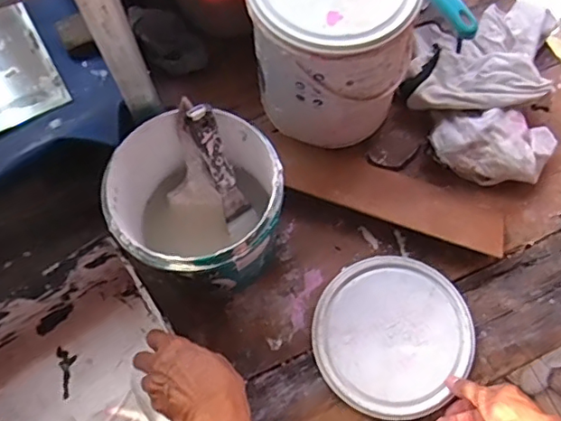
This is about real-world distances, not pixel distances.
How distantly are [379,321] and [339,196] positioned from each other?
0.156 metres

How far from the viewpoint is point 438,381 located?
0.596 metres

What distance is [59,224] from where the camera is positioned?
2.264 ft

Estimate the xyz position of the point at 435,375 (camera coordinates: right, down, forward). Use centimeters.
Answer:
(17.4, 18.4, 60.0)

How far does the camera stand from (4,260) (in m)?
0.686

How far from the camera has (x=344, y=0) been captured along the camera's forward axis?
0.571m

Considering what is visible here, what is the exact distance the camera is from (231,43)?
31.45 inches

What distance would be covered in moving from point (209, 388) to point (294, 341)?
176 mm

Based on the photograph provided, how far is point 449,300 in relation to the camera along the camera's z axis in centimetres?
63.5

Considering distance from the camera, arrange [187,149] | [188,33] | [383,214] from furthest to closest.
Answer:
[188,33]
[383,214]
[187,149]

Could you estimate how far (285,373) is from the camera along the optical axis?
62.5 cm

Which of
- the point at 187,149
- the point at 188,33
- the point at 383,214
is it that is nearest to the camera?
the point at 187,149

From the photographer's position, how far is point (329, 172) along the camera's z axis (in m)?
0.698

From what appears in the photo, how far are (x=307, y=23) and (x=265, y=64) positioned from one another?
10.1cm

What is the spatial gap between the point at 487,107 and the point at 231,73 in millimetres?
350

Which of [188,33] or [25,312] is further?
[188,33]

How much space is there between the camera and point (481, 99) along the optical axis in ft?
2.243

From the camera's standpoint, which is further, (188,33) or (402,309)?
(188,33)

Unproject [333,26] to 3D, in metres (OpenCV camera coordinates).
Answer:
(0.054, -0.184, 0.558)

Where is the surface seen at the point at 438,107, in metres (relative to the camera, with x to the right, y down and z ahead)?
(0.211, -0.136, 0.725)

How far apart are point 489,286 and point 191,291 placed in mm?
356

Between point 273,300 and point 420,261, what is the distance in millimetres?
183

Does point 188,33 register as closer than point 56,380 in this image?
No
